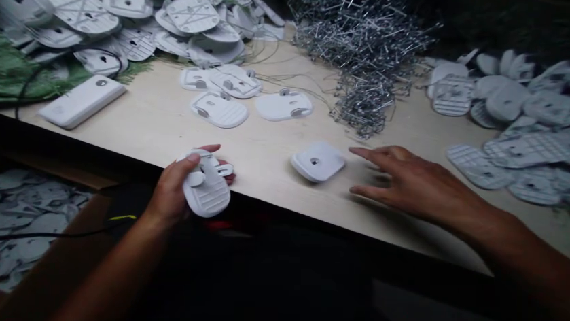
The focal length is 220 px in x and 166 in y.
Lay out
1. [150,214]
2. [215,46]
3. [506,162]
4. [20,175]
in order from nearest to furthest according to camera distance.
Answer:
[150,214]
[215,46]
[506,162]
[20,175]

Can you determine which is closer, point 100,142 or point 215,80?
point 100,142

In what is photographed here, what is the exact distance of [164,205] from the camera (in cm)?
25.3

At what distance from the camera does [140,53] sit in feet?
1.308

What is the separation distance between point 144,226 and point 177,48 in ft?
1.479

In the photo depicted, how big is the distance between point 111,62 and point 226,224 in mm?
836

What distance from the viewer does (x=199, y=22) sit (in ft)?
1.182

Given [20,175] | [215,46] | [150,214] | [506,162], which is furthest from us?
[20,175]

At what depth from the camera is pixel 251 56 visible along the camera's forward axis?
48.0cm

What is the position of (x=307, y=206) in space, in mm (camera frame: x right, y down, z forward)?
(35, 102, 397)

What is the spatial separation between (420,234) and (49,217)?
1.188 meters

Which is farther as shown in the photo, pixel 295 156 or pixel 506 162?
pixel 506 162

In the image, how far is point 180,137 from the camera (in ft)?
1.262

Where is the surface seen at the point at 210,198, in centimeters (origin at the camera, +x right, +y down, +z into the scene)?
(-10.3, 6.8, 29.6)

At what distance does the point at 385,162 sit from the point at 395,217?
0.180 meters

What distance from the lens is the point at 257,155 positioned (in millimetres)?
404

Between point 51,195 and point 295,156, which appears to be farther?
point 51,195

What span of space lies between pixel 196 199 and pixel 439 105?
0.582 meters

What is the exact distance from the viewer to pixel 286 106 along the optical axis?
450mm

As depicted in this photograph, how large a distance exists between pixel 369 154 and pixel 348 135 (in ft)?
0.444

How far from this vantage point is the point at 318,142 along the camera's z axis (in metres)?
0.438

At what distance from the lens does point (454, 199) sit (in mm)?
275

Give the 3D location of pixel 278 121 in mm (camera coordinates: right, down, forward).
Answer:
(-15, -106, 439)
